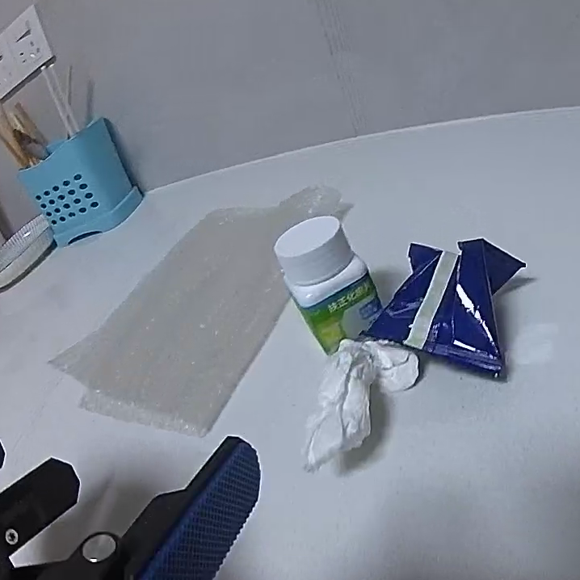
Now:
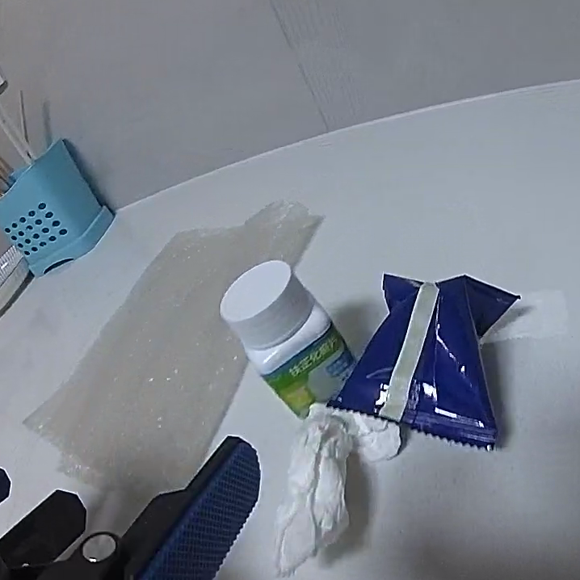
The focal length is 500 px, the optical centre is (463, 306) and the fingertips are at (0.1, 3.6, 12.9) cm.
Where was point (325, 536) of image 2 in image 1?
[350, 438]
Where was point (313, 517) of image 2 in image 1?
[341, 420]
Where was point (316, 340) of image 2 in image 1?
[353, 282]
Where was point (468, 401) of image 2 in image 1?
[481, 338]
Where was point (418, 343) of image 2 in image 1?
[439, 293]
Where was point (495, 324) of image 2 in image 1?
[504, 285]
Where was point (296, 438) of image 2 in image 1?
[328, 363]
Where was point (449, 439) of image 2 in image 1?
[462, 367]
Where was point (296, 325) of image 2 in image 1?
[337, 269]
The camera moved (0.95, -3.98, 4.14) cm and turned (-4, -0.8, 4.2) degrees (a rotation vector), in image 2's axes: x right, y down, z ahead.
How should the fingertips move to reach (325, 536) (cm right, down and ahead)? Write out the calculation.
Match in image 1: (350, 438)
Lens distortion: too large to triangulate
Depth ≈ 16.7 cm
Right of the camera ≈ -5.1 cm
Down from the camera ≈ 8.6 cm
From the fingertips = (right, down, depth) - fingertips = (-5.1, 8.6, 16.7) - (0.1, 3.6, 12.9) = (-5.2, 5.0, 3.8) cm
Between the fingers? no
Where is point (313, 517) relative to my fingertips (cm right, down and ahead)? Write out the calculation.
Match in image 1: (341, 420)
Lens distortion: too large to triangulate
Depth ≈ 16.8 cm
Right of the camera ≈ -5.6 cm
Down from the camera ≈ 7.8 cm
From the fingertips = (right, down, depth) - fingertips = (-5.6, 7.8, 16.8) - (0.1, 3.6, 12.9) = (-5.7, 4.2, 3.9) cm
Between the fingers? no
